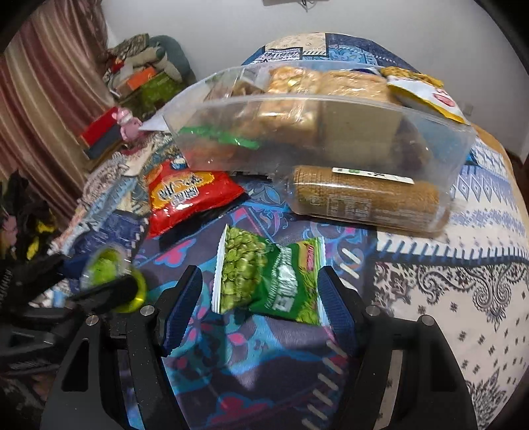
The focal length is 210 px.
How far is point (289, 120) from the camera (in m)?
0.125
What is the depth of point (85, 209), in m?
0.630
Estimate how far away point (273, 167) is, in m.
0.170
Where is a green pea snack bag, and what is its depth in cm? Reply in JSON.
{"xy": [263, 277], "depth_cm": 10.6}
